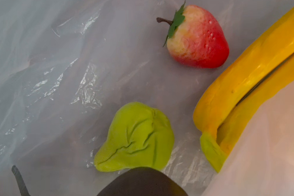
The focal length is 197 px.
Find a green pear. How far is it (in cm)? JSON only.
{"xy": [136, 139], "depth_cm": 18.4}
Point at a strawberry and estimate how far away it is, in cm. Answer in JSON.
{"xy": [197, 39], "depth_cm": 21.1}
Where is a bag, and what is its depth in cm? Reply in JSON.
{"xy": [6, 67], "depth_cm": 26.1}
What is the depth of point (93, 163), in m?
0.234
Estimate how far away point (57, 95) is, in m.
0.250
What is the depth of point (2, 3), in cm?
27.8
